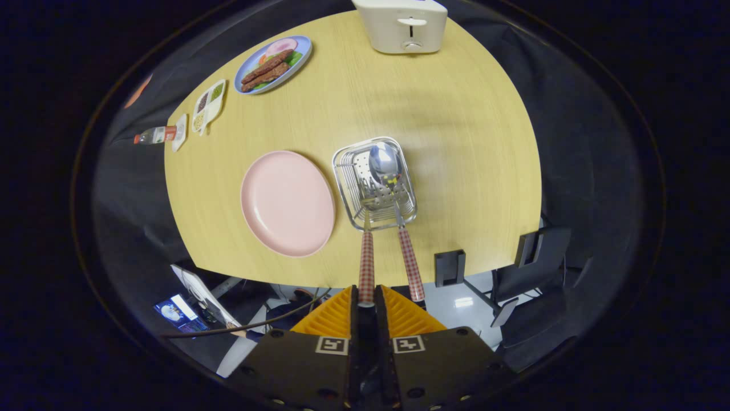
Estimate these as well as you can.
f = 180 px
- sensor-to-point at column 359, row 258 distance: 12.9in
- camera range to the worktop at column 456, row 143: 9.6in
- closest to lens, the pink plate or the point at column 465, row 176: The point at column 465, row 176
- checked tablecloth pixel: Can't see any checked tablecloth
